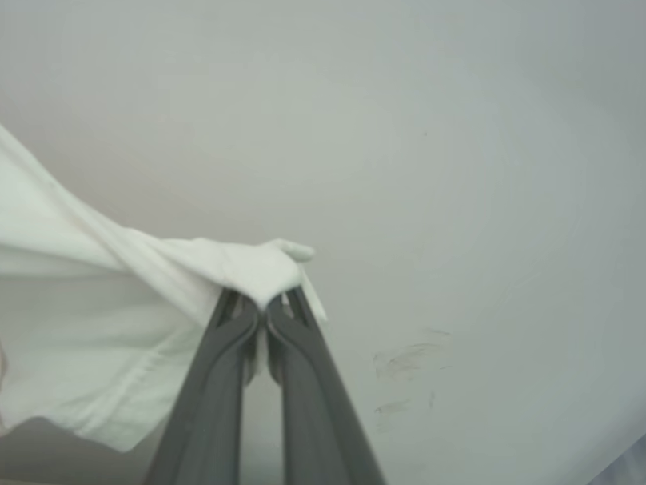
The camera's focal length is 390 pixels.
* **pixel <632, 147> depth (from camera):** 0.446 meters
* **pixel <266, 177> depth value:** 0.359 meters
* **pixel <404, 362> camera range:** 0.533 meters
